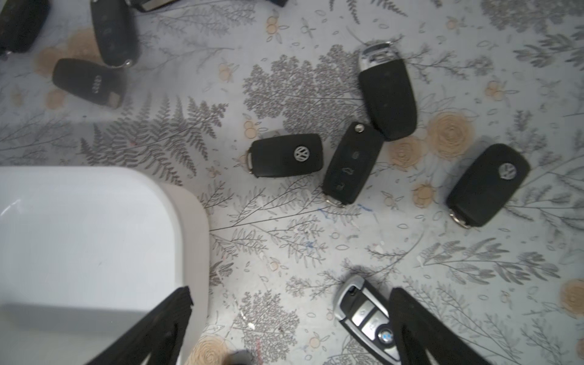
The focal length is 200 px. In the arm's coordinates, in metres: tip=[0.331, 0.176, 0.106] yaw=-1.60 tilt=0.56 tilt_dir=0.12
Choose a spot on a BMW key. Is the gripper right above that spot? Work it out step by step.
BMW key: pixel (363, 315)
Spot straight below the gripper: (299, 251)
Offset right in the picture ≈ 0.053 m
Offset up in the picture ≈ -0.044 m
Picture right, in the arm's axes = (cos(yaw), sin(yaw)) = (cos(-1.60), sin(-1.60)) = (-0.029, -1.000)
Picture up, in the arm's axes = (-sin(yaw), cos(yaw)) = (1.000, -0.029)
Move = offset right × picture right + offset up × picture up = 0.053 × (-0.029, -1.000) + (-0.044) × (1.000, -0.029) = (-0.046, -0.052) m
New position = tip + move = (0.331, 0.176) + (-0.046, -0.052) = (0.285, 0.124) m
Distance to move = √((-0.046)² + (-0.052)²) = 0.069 m
Lined up (within 0.02 m)? 0.069 ≥ 0.02, so no
